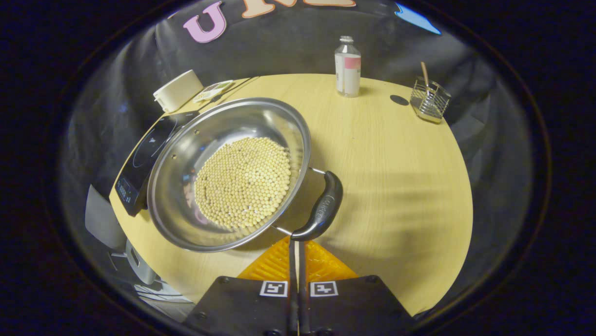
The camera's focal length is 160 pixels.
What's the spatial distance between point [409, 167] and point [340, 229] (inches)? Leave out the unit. 6.9
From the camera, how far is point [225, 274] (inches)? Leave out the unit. 6.3
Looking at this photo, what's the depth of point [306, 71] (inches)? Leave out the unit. 19.1
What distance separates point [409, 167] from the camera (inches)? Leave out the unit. 9.0
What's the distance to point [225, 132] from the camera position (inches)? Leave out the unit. 11.2
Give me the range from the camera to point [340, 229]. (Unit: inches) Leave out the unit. 7.5
